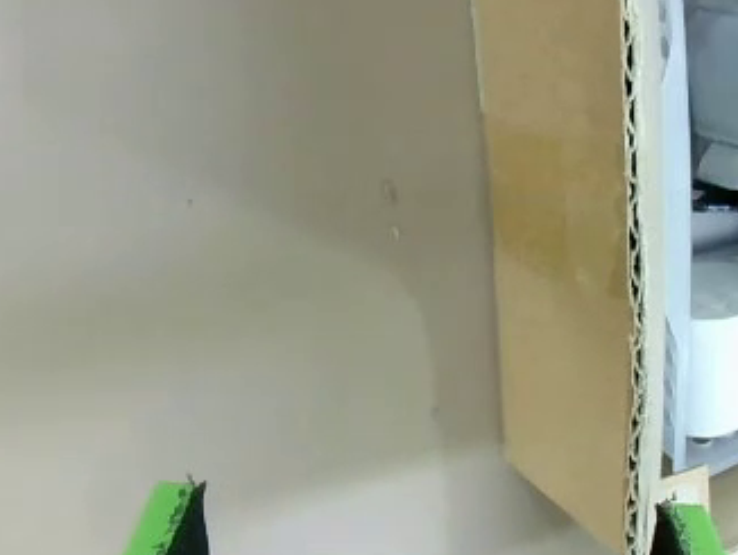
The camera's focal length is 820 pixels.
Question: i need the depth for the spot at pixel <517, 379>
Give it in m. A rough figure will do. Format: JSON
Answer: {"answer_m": 0.32}

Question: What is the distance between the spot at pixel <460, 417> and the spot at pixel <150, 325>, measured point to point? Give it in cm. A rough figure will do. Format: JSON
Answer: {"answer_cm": 13}

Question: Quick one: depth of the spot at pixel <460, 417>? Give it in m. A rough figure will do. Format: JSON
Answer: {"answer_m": 0.33}

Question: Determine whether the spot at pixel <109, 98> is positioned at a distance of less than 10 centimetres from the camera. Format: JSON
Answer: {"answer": false}

